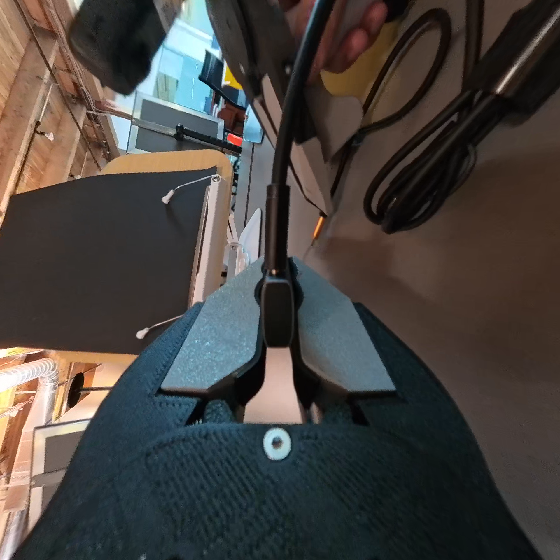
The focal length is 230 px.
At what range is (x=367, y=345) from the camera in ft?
0.253

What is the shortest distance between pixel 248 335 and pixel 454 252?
0.335 ft

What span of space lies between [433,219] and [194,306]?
124 millimetres

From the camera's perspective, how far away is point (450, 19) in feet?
0.417

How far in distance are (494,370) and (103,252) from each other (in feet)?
1.474

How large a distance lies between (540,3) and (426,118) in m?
0.056

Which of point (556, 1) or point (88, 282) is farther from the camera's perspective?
point (88, 282)

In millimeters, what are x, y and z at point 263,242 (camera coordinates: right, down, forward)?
(-28, -64, 398)

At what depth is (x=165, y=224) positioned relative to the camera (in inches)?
13.95

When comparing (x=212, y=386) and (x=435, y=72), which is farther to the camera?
(x=435, y=72)

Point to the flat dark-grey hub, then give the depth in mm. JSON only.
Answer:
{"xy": [277, 312], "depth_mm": 72}

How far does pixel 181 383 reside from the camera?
66 millimetres

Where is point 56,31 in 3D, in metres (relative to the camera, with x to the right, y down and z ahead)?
(-3.437, -3.822, 3.612)

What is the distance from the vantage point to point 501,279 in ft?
0.302

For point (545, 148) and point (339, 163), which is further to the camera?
point (339, 163)

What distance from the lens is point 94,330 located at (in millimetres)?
322

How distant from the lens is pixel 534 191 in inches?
3.42

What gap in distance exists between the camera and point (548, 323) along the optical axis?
79 millimetres
